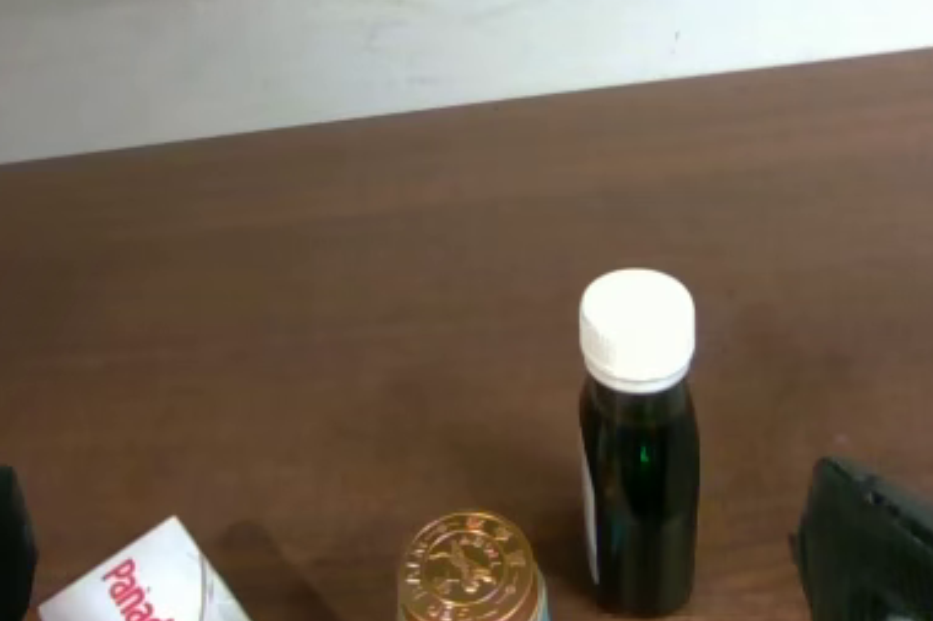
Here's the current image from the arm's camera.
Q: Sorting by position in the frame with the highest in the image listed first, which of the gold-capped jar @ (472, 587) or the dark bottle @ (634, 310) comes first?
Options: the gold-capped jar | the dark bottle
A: the dark bottle
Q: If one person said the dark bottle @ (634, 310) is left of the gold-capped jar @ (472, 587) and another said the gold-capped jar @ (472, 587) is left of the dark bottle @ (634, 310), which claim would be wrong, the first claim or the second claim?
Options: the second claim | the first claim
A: the first claim
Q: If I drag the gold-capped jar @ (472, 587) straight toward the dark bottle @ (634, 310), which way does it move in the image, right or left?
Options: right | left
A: right
